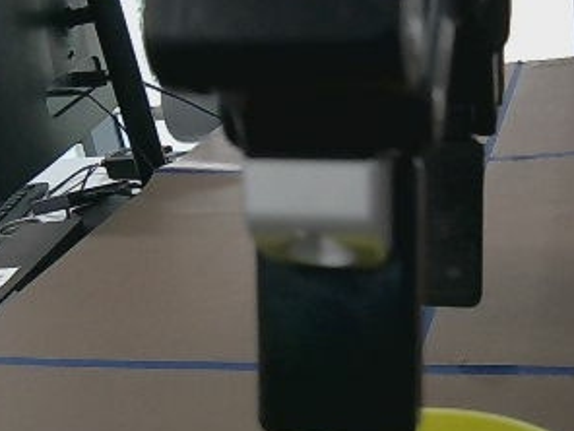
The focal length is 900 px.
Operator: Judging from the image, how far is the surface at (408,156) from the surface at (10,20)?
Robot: around 1020 mm
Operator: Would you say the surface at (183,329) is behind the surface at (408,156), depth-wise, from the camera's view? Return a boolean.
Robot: true
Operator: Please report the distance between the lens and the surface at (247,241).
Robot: around 867 mm
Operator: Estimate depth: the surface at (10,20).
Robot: around 1051 mm
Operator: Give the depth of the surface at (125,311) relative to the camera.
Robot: around 777 mm
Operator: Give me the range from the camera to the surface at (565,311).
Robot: around 639 mm
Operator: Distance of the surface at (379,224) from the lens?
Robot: around 109 mm
